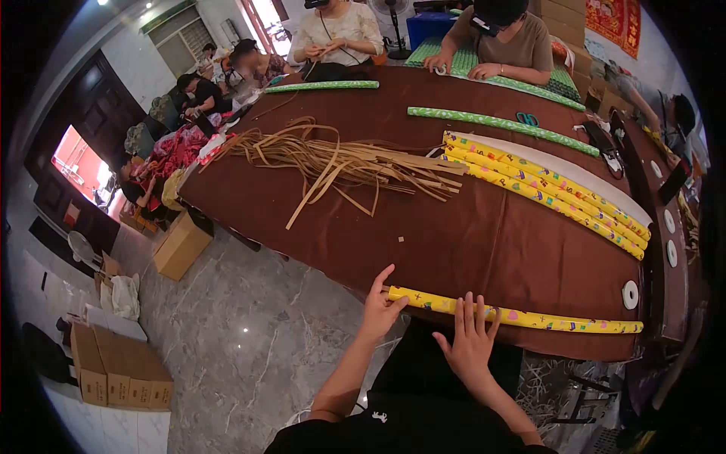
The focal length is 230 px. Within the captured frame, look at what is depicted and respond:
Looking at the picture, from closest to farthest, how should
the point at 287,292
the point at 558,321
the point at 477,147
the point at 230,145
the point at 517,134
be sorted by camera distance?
the point at 558,321
the point at 477,147
the point at 517,134
the point at 230,145
the point at 287,292

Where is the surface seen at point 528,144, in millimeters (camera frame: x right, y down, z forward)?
(519, -261, 556)

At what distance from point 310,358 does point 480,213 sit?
3.762 ft

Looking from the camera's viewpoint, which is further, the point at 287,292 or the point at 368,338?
the point at 287,292

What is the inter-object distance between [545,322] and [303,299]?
122.5 cm

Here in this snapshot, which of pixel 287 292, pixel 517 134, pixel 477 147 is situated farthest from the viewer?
pixel 287 292

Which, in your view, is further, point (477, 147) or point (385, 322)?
point (477, 147)

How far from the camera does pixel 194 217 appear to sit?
4.972ft

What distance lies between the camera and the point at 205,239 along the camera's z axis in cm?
158.7

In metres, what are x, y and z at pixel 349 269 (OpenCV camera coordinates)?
(-0.030, 0.093, 0.512)

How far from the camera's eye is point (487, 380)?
0.299m

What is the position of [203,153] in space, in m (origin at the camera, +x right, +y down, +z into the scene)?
(-0.762, -0.354, 0.877)

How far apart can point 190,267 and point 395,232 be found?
201.8 cm

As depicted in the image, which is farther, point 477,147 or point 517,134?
point 517,134

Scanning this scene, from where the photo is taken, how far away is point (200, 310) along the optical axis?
1.413 metres

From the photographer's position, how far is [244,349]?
1211 mm

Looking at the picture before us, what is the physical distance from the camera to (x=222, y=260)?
1.565 m

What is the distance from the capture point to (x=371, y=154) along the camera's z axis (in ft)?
2.012

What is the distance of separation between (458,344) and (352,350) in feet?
0.620

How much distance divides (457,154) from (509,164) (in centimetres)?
13.8

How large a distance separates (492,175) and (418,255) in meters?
0.276

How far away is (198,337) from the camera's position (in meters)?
1.332

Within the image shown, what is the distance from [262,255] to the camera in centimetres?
151.1
